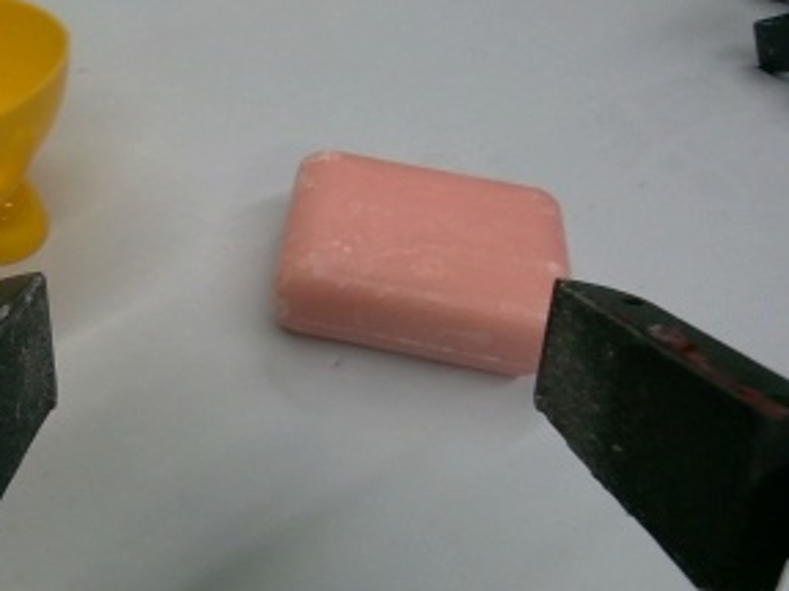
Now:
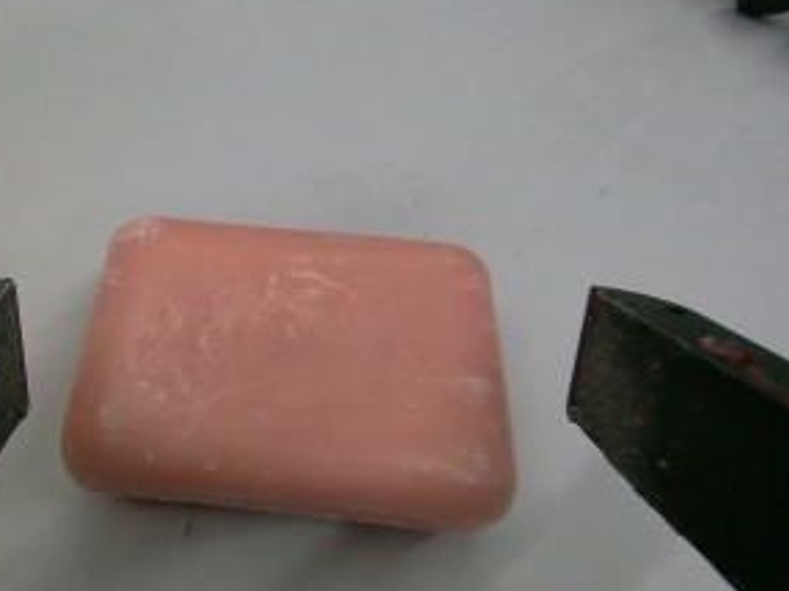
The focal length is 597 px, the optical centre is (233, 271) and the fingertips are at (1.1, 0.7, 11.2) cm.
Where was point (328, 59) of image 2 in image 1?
[439, 69]
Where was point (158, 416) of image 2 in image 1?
[347, 261]
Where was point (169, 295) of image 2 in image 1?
[348, 195]
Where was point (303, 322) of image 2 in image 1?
[440, 220]
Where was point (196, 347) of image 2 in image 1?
[369, 226]
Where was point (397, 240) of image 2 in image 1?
[500, 182]
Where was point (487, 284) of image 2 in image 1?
[560, 213]
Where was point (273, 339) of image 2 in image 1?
[420, 226]
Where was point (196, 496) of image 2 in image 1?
[360, 321]
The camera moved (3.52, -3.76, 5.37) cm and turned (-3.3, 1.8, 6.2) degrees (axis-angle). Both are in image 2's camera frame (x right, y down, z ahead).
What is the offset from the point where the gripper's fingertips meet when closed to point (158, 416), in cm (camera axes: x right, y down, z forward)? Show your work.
Match in image 1: (347, 261)
Lens distortion: small
Without the rotation = (347, 261) rotated by (3.3, -1.8, -6.2) degrees = (324, 216)
Disparity in y = 216 - 416 = -200 px
Pixels from centre = 216 - 271 = -55 px
Depth = (focal length · move down - pixels from centre · move ahead) / disparity = (597 · (-3.76) - (-55) · 5.37) / (-200) = (-2244.72 - (-295.35)) / (-200) = -1949.37 / (-200) = 9.7 cm
Right of the camera = (x - centre x) · depth / focal length = (158 - 233) · 9.7 / 597 = -1.2 cm
Down from the camera = (y - centre y) · depth / focal length = (416 - 271) · 9.7 / 597 = 2.4 cm
From the fingertips = (right, down, depth) - fingertips = (-1.2, 2.4, 9.7) - (1.1, 0.7, 11.2) = (-2.3, 1.7, -1.5) cm
Between the fingers? maybe
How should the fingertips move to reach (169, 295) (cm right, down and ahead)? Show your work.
Match in image 1: (348, 195)
Lens distortion: small
Without the rotation = (348, 195) rotated by (3.3, -1.8, -6.2) degrees = (319, 149)
Disparity in x = 319 - 169 = 150 px
Pixels from centre = 319 - 233 = 86 px
Depth = (focal length · move right - pixels from centre · move ahead) / disparity = (597 · 3.52 - 86 · 5.37) / 150 = (2101.44 - 461.82) / 150 = 1639.62 / 150 = 10.9 cm
Right of the camera = (x - centre x) · depth / focal length = (169 - 233) · 10.9 / 597 = -1.2 cm
Down from the camera = (y - centre y) · depth / focal length = (295 - 271) · 10.9 / 597 = 0.4 cm
From the fingertips = (right, down, depth) - fingertips = (-1.2, 0.4, 10.9) - (1.1, 0.7, 11.2) = (-2.3, -0.3, -0.3) cm
Between the fingers? maybe
